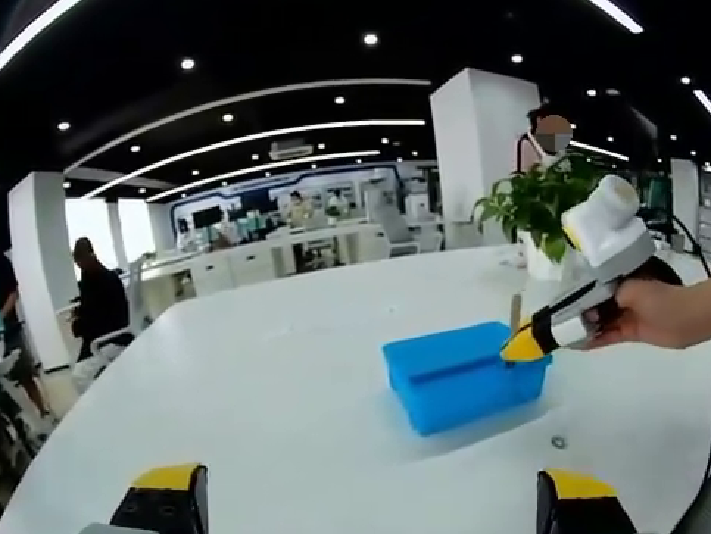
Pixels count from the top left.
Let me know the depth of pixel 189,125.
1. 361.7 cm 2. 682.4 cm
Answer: 1
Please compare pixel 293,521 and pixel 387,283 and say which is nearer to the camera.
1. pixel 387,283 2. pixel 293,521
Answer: 2
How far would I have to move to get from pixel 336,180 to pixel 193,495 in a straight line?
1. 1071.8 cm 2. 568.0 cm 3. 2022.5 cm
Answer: 2
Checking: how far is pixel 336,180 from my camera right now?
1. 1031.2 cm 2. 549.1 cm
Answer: 2
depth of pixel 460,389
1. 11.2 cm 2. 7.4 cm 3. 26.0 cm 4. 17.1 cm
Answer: 3
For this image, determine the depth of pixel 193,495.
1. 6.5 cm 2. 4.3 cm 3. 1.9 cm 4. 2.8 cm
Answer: 1
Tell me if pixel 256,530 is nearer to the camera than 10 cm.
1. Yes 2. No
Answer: 2
